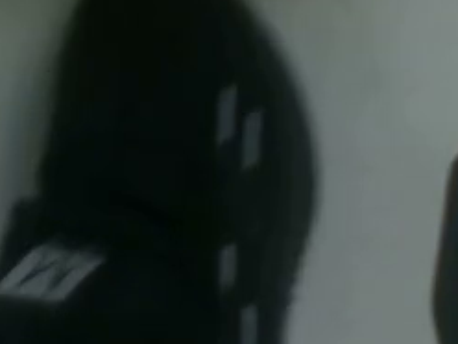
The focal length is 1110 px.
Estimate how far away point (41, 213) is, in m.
0.388
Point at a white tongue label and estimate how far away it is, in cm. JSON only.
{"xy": [54, 270], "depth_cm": 35.5}
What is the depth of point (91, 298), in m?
0.347
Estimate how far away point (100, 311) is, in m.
0.348
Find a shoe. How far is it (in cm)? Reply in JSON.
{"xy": [132, 304], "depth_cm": 35.3}
